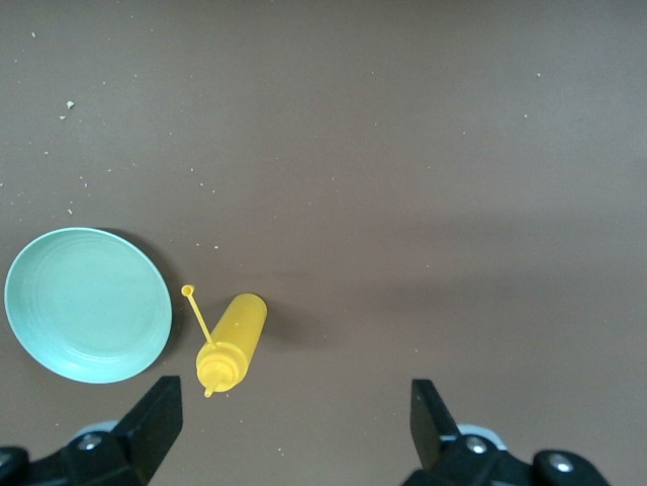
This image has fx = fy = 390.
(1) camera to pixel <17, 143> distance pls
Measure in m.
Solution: Its depth is about 0.451 m.
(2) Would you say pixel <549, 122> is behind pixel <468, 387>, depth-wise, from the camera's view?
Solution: No
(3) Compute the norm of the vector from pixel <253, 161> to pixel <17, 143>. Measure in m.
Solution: Straight line: 0.275 m.
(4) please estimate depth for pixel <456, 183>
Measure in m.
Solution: That's 0.464 m.
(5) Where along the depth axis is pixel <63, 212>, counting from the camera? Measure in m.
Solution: Its depth is about 0.468 m.
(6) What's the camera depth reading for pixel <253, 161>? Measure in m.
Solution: 0.457 m from the camera.
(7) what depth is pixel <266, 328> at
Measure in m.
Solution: About 0.500 m from the camera.
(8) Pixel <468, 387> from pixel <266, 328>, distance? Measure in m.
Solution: ~0.280 m
